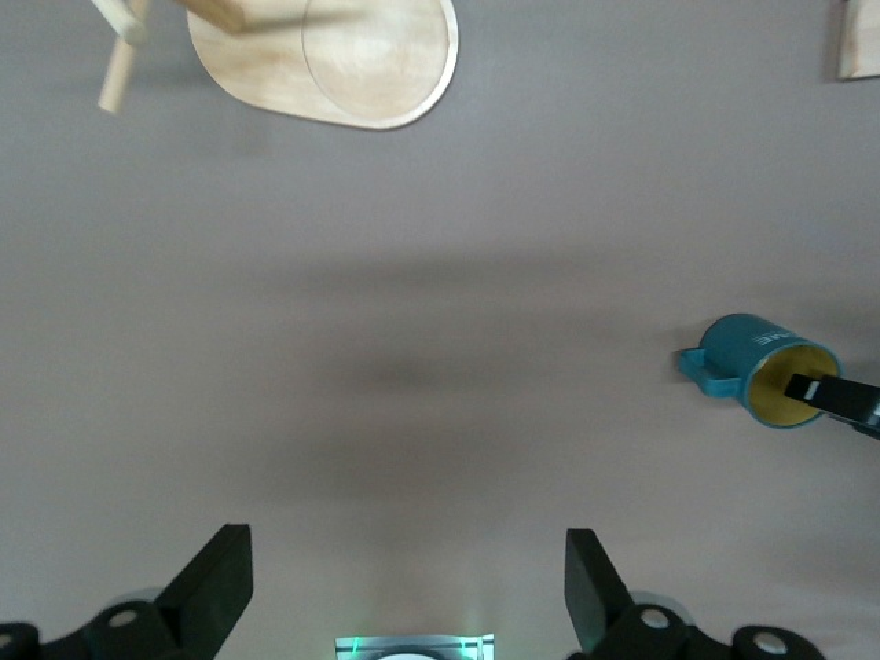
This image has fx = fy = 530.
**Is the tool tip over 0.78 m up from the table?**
No

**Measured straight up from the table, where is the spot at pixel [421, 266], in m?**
Its height is 0.00 m.

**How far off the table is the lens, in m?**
It's 0.50 m up.

